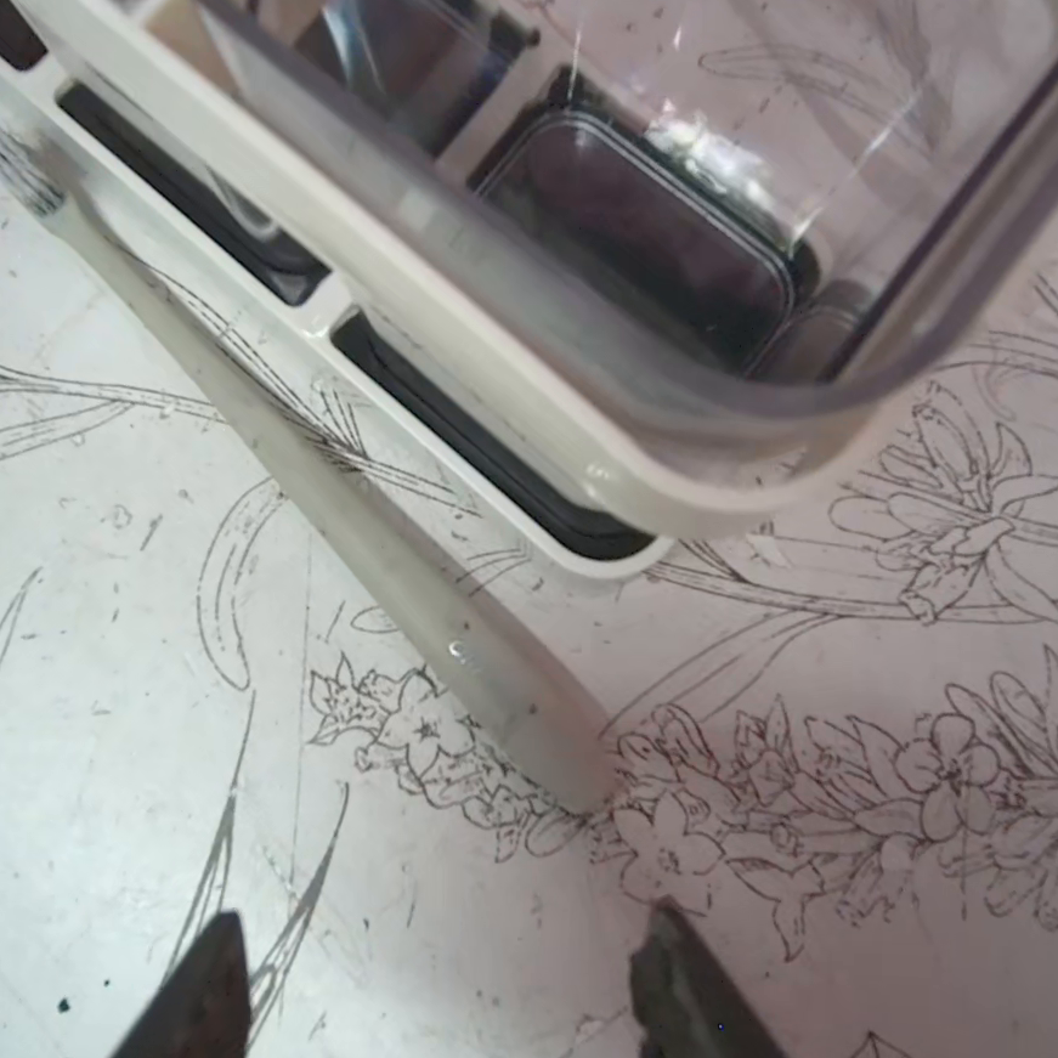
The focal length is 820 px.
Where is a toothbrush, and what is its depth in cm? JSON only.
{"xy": [501, 673], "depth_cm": 15.7}
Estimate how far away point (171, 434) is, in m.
0.178
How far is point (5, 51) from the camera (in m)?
0.191
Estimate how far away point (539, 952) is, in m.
0.158
